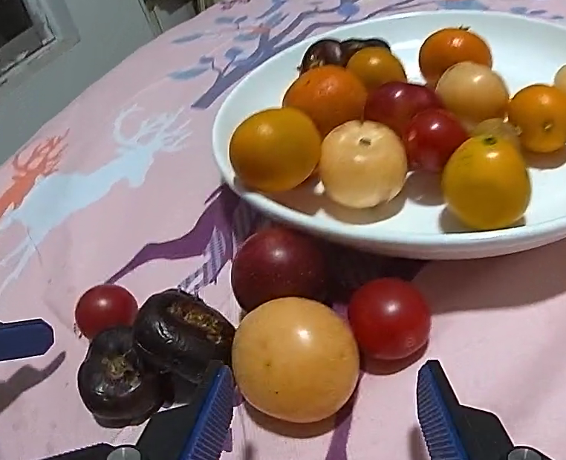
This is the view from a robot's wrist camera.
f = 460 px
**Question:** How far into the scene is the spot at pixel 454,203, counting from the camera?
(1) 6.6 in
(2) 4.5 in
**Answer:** 1

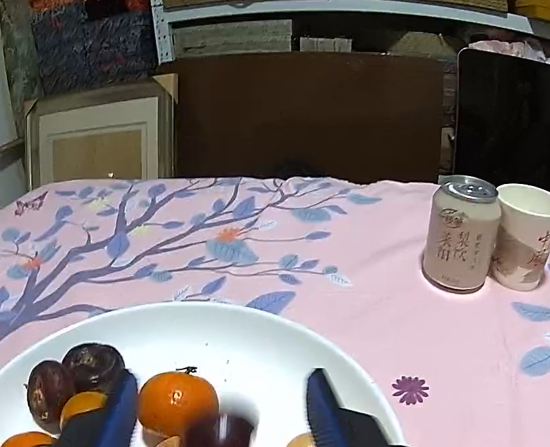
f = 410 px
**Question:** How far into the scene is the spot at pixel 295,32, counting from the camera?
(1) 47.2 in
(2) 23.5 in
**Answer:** 1

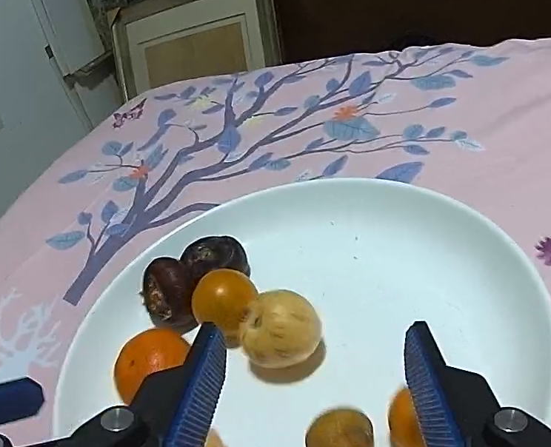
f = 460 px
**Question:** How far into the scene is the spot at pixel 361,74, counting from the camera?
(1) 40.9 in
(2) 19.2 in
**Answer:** 2

